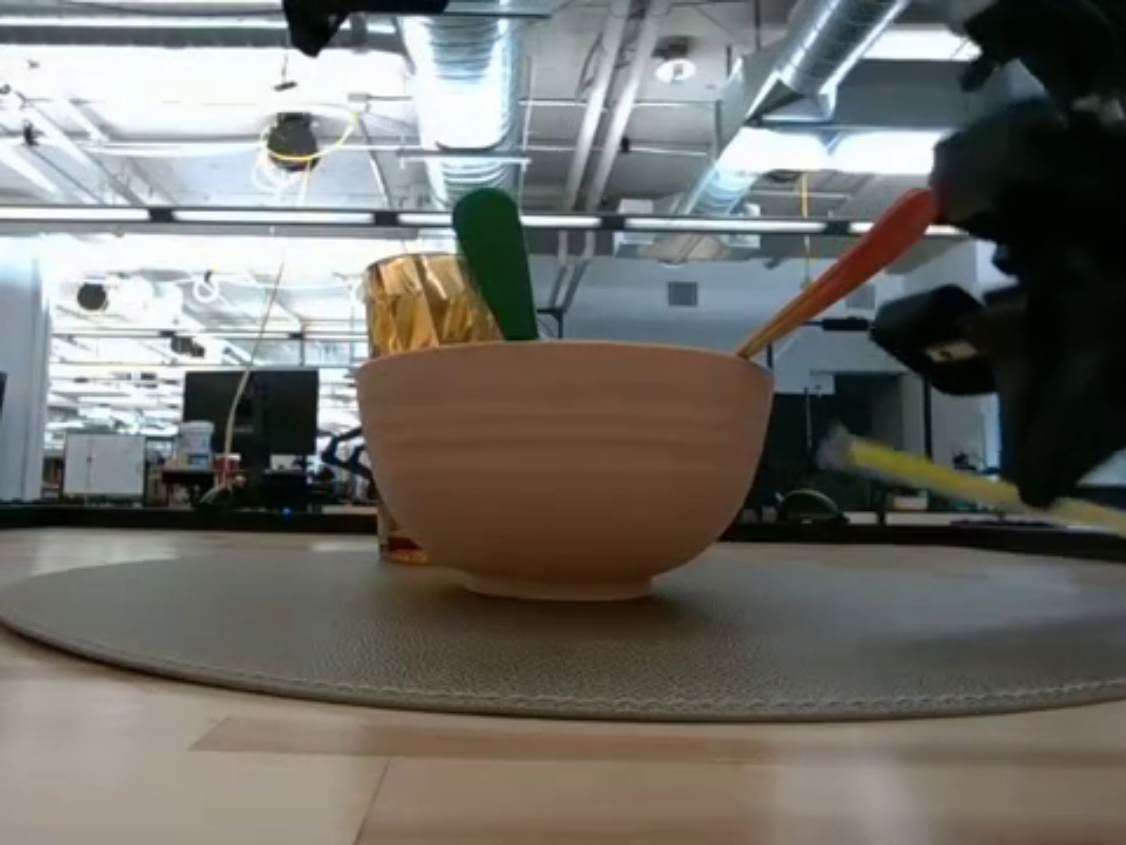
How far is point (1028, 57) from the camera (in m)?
0.296
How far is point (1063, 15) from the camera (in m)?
0.274
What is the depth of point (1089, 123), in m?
0.242
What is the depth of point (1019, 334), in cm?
28.8
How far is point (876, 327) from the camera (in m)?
0.362
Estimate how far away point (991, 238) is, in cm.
30.4
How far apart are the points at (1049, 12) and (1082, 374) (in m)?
0.131
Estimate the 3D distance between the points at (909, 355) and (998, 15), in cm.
14.6
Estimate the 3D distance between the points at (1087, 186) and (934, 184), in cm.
4.7
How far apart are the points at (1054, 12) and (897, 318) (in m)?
0.126
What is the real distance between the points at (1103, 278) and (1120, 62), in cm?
7.3
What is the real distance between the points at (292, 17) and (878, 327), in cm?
36.3
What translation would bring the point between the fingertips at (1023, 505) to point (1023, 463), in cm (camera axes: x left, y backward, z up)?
-0.2, -0.3, 1.5
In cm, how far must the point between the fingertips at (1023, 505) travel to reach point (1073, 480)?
1.7
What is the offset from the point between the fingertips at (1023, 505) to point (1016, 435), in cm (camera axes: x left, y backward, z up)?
-0.3, -0.7, 2.5
